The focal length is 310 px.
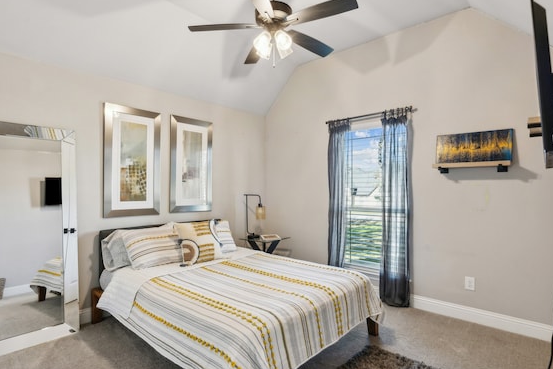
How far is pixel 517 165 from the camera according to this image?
110 inches

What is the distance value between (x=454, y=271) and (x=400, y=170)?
3.73 ft

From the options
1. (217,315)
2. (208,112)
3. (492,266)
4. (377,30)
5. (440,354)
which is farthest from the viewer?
(208,112)

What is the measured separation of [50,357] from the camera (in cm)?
235

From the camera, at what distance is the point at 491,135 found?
2852 millimetres

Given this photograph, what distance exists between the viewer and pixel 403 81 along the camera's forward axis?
3432 millimetres

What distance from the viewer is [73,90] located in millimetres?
2933

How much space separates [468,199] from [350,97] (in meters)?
1.75

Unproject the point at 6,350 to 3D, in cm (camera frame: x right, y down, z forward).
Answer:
(-215, 132, 240)

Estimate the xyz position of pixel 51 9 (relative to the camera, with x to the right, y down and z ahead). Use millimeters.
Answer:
(-1825, -1418, 2460)

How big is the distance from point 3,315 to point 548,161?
12.3 feet

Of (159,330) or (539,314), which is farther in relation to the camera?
(539,314)

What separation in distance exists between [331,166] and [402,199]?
0.96m

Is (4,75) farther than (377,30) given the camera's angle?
No

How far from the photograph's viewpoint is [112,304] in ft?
8.43

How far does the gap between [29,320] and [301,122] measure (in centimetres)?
366

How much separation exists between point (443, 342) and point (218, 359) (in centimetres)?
199

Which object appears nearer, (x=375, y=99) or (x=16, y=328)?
(x=16, y=328)

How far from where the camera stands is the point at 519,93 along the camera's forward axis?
2775 millimetres

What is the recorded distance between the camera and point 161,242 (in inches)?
119

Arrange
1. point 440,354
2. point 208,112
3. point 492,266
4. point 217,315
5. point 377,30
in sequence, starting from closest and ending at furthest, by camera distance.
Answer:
1. point 217,315
2. point 440,354
3. point 492,266
4. point 377,30
5. point 208,112

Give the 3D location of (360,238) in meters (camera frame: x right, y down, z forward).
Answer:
(1.02, 0.66, 3.79)

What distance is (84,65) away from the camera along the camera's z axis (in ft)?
9.69
